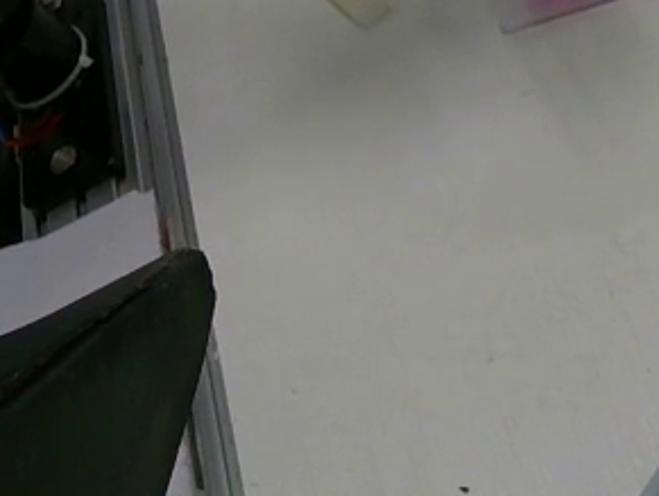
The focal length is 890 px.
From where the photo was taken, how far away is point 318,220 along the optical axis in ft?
1.599

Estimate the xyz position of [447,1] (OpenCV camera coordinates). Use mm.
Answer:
(68, -144, 507)

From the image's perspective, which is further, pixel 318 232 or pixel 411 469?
pixel 318 232

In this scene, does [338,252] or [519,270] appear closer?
[519,270]

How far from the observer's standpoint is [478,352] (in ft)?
1.343

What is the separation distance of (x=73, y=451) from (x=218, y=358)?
1.232 ft

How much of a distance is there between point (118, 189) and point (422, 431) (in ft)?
0.859

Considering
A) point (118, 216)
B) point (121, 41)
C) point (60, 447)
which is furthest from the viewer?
point (121, 41)

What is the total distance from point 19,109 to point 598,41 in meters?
0.385

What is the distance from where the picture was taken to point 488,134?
45.5 cm

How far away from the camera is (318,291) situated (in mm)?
468

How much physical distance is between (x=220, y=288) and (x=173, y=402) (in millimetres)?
361

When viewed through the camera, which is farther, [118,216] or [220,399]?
[118,216]

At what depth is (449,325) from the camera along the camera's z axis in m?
0.422

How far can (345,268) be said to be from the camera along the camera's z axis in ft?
1.527

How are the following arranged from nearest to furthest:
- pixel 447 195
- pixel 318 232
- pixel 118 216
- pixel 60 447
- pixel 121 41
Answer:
pixel 60 447, pixel 447 195, pixel 318 232, pixel 118 216, pixel 121 41

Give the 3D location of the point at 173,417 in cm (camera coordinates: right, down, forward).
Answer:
(-2.3, 2.5, 14.1)

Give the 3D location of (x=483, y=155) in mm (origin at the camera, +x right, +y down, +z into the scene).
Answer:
(80, -48, 452)

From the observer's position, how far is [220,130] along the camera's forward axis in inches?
21.74

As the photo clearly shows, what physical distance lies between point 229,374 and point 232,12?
0.251 m

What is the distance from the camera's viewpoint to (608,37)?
44.4 cm

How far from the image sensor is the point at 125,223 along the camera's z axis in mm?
552

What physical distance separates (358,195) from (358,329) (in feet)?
0.249
